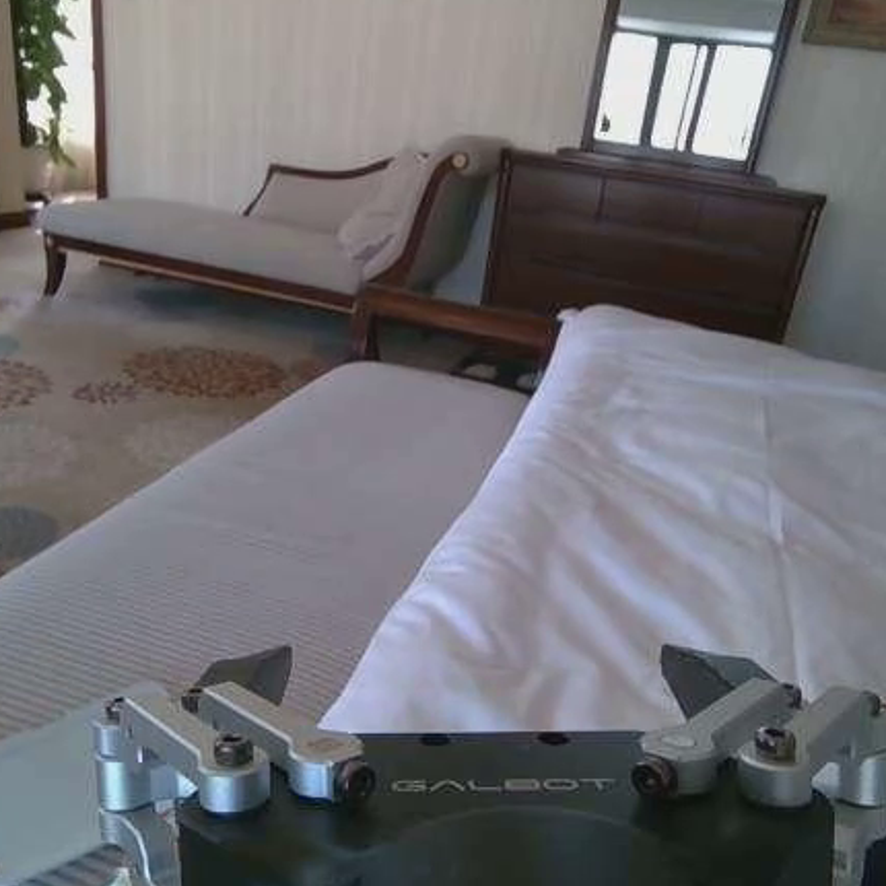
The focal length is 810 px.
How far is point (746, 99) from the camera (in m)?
3.095
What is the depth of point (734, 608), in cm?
66.2
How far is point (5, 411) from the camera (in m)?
2.365
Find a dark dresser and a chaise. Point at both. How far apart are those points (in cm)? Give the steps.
Dark dresser: at (703, 248), depth ≈ 292.3 cm
Chaise: at (322, 233), depth ≈ 353.7 cm
Gap across the image ≈ 147.8 cm
Depth gap = 353.7 − 292.3 = 61.4 cm
Straight-line distance = √(gap across the image² + depth gap²) = √(147.8² + 61.4²) = 160.0 cm
